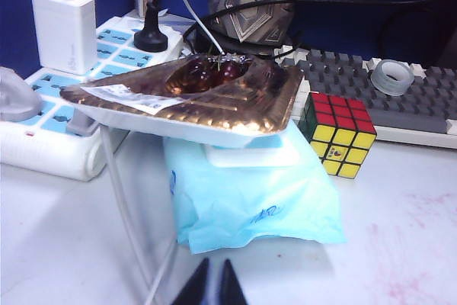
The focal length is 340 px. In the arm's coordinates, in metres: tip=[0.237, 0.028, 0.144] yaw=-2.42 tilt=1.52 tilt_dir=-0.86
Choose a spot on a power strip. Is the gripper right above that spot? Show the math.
Power strip: at (46, 122)
Going straight down, the gripper lands: below the image
Gap right in the image ≈ -0.139 m
Gap up in the image ≈ 0.169 m
Image right, in the arm's axes = (cos(yaw), sin(yaw)) = (cos(-2.42), sin(-2.42)) = (-0.751, -0.661)
Image up, in the arm's axes = (-sin(yaw), cos(yaw)) = (0.661, -0.751)
Move = gap right · image right + gap up · image up = -0.139 · (-0.751, -0.661) + 0.169 · (0.661, -0.751) = (0.216, -0.035) m
Target = tip + move = (0.237, 0.028) + (0.216, -0.035) = (0.453, -0.007) m
Length of the move = √(0.216² + (-0.035)²) = 0.219 m
Lined up (within 0.02 m)? 0.219 ≥ 0.02, so no
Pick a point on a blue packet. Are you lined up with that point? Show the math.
Blue packet: at (252, 198)
Going straight down, the gripper lands: below the image
Gap right in the image ≈ 0.024 m
Gap up in the image ≈ 0.108 m
Image right, in the arm's axes = (cos(yaw), sin(yaw)) = (cos(-2.42), sin(-2.42)) = (-0.751, -0.661)
Image up, in the arm's axes = (-sin(yaw), cos(yaw)) = (0.661, -0.751)
Move = gap right · image right + gap up · image up = 0.024 · (-0.751, -0.661) + 0.108 · (0.661, -0.751) = (0.053, -0.097) m
Target = tip + move = (0.237, 0.028) + (0.053, -0.097) = (0.290, -0.069) m
Length of the move = √(0.053² + (-0.097)²) = 0.111 m
Lined up (within 0.02 m)? 0.111 ≥ 0.02, so no
